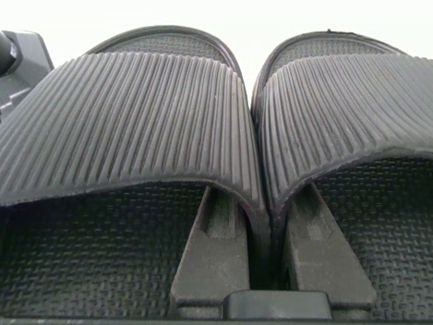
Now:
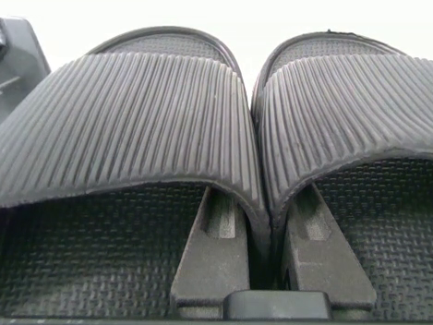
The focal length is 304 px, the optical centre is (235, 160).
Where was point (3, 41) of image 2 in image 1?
[15, 54]
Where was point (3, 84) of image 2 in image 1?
[14, 95]
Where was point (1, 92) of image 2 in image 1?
[11, 103]
